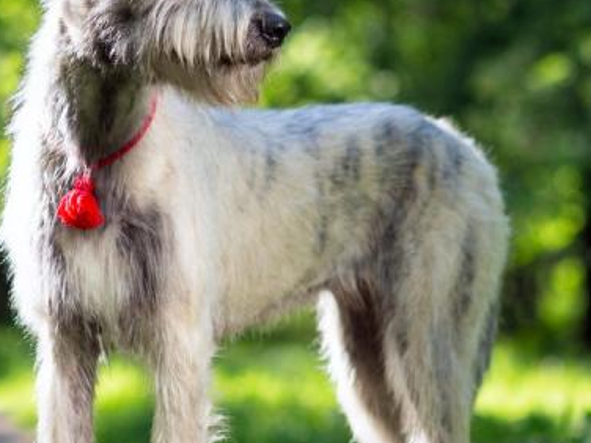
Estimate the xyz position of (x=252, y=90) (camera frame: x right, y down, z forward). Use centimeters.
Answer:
(-15, -45, 521)

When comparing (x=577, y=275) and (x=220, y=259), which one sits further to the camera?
(x=577, y=275)

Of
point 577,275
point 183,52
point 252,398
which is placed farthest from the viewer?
point 577,275

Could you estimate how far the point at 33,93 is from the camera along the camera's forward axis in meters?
5.42

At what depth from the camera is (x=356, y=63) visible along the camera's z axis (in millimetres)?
18783

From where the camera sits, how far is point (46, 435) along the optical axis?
5198mm

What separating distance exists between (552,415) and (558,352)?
12.5m

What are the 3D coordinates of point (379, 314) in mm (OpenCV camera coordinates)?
(343, 382, 6198)

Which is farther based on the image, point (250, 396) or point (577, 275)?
point (577, 275)

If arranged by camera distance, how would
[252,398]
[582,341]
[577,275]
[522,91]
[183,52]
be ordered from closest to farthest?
[183,52], [252,398], [522,91], [582,341], [577,275]

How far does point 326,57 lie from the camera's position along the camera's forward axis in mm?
18499

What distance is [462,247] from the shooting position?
6158mm

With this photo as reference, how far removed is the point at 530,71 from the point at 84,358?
1553 cm

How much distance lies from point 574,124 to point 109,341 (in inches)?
603

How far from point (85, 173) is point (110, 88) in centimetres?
31

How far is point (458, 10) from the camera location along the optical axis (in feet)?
68.8

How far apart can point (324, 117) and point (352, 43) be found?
1360 cm

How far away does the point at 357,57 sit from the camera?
63.3 ft

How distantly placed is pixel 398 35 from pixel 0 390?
25.0ft

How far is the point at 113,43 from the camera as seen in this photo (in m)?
5.10

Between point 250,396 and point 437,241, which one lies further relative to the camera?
point 250,396

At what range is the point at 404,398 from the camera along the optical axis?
6055 millimetres

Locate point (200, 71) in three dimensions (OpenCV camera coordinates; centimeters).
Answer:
(-32, -50, 508)
